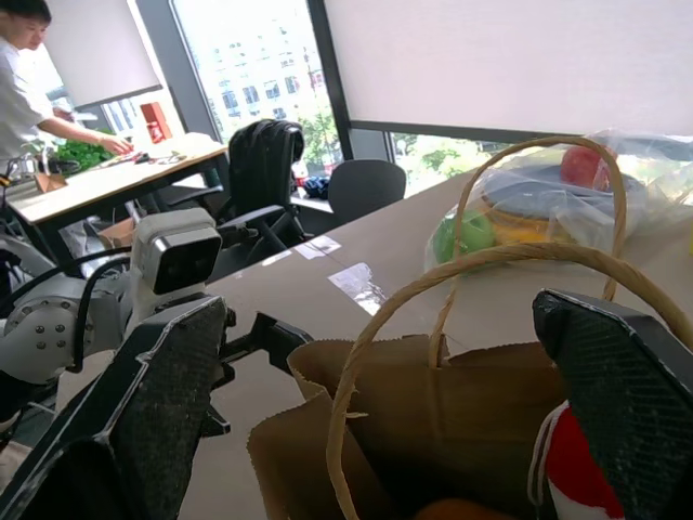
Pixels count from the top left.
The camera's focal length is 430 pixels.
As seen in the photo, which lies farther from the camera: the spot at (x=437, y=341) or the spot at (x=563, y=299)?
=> spot at (x=437, y=341)
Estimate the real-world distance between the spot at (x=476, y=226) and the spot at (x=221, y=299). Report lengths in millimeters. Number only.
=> 434
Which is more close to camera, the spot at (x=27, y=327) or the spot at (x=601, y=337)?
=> spot at (x=601, y=337)
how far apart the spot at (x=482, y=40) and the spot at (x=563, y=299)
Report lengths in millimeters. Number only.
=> 961
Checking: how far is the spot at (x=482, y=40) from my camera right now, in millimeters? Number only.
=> 893
